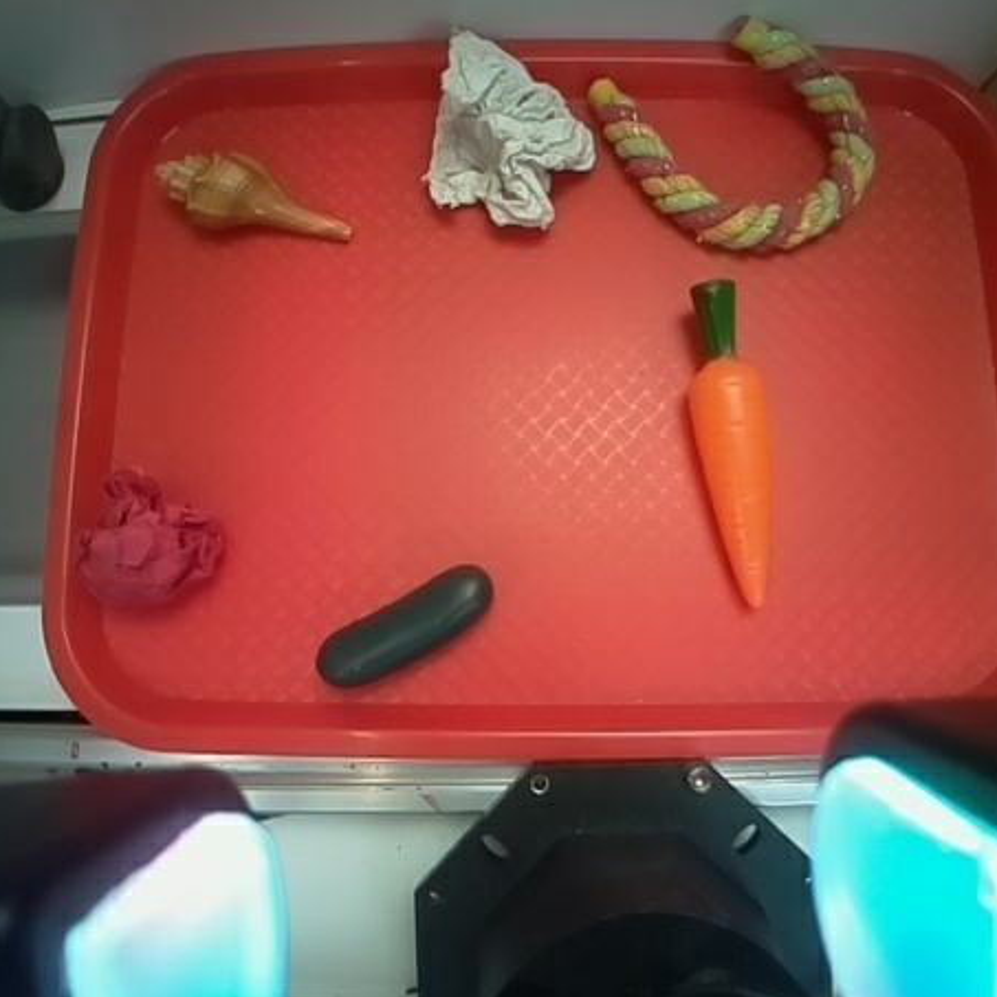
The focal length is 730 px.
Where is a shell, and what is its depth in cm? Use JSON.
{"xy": [249, 196], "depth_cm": 30.3}
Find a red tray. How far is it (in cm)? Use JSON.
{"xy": [549, 718], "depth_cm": 28.7}
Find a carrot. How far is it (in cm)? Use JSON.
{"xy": [733, 452], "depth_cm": 29.0}
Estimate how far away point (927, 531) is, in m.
0.303
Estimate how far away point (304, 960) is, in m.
0.288
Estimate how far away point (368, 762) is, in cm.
28.9
